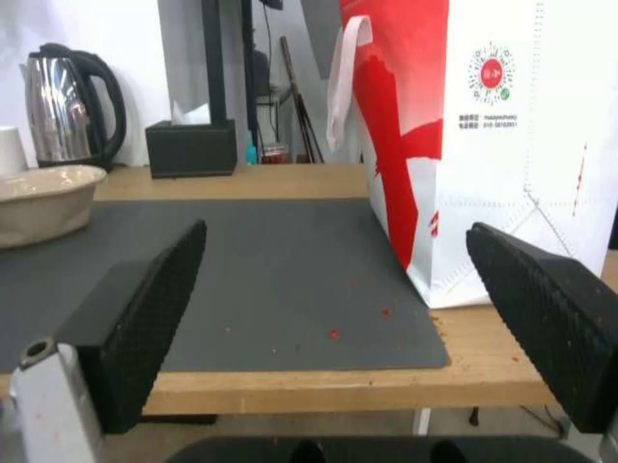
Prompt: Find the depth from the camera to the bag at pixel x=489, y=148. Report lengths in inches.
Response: 12.2 in

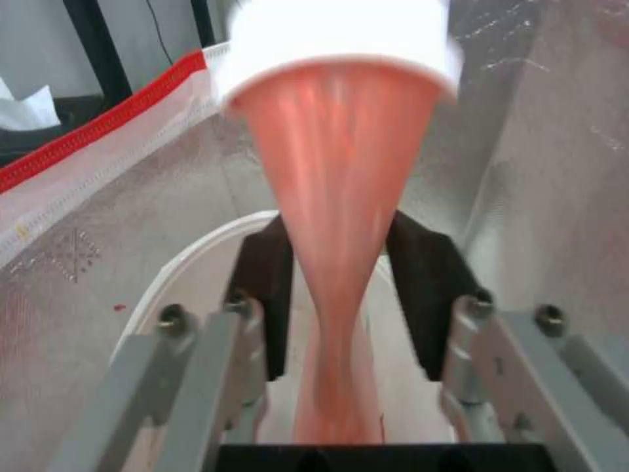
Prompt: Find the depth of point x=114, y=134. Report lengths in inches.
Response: 5.9 in

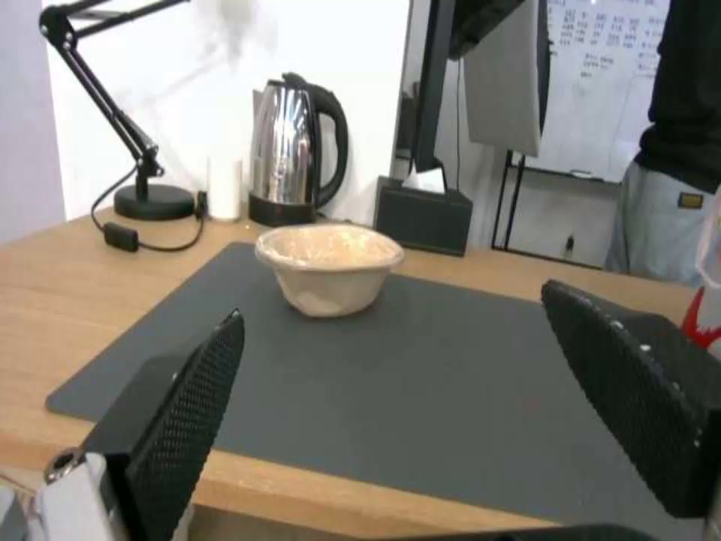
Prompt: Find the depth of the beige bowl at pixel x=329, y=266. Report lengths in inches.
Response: 16.2 in

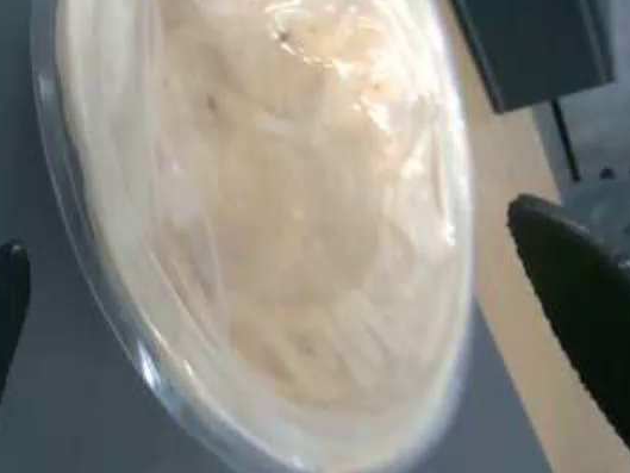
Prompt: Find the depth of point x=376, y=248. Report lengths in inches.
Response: 9.5 in

